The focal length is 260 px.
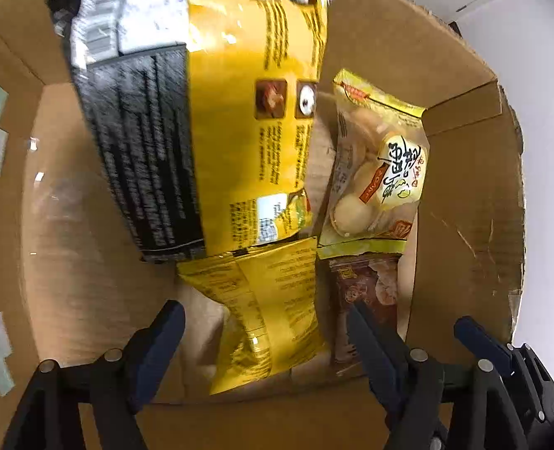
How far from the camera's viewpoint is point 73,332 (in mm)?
119

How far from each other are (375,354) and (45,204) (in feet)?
0.651

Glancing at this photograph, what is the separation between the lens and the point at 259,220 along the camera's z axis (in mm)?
124

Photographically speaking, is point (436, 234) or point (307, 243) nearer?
point (307, 243)

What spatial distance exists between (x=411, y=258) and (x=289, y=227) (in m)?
0.128

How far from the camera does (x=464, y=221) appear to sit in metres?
0.163

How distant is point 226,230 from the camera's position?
0.392ft

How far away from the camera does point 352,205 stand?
0.155 metres

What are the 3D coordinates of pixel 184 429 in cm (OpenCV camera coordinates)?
(-5.8, 13.2, 11.8)

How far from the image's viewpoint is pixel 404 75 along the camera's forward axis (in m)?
0.136

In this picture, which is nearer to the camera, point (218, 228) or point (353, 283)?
point (218, 228)

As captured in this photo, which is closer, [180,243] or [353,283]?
[180,243]

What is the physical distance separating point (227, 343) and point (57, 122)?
187 millimetres

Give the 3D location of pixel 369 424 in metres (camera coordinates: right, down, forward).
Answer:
(0.065, 0.134, 0.126)

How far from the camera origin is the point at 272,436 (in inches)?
4.78

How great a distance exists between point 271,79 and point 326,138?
3.71 inches

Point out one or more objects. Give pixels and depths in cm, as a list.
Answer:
- smaller yellow pack [271,309]: 12.3 cm

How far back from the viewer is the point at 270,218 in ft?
0.415
